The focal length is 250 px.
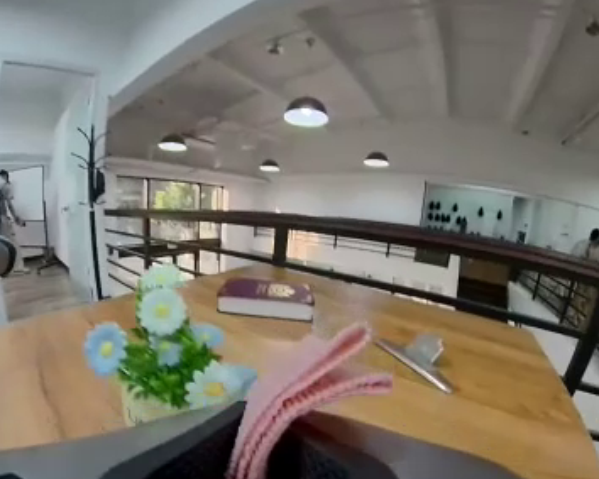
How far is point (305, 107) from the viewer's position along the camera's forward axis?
2.656m

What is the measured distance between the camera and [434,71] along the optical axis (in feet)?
11.920

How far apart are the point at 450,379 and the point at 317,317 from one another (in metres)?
0.302

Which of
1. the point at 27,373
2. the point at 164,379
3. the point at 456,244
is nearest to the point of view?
the point at 164,379

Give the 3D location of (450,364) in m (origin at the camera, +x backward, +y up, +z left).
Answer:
(-0.415, -0.220, -0.289)

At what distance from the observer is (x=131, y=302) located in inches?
20.68

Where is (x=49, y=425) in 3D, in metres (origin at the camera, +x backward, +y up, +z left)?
(-0.154, -0.199, 0.273)

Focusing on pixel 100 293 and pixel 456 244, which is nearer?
pixel 456 244

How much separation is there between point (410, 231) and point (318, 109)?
2.303 m

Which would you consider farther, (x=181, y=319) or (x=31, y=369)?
(x=31, y=369)

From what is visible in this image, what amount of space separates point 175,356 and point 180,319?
0.097ft

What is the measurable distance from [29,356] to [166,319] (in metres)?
0.368

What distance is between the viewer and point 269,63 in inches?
145.54

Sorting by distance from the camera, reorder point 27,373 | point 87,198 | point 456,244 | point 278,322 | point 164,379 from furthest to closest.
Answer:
point 87,198
point 456,244
point 278,322
point 27,373
point 164,379

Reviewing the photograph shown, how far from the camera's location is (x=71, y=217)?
210.7cm

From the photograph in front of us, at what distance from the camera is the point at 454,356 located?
446 mm

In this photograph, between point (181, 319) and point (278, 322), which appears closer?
point (181, 319)

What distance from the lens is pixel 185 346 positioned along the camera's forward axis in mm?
172

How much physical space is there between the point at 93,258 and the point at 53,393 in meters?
2.202

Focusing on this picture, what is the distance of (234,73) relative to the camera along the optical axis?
376.1 centimetres

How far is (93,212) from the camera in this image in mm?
1791

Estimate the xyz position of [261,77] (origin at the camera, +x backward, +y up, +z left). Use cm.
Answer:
(-405.3, 277.3, 56.4)

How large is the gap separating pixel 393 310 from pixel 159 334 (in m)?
0.630
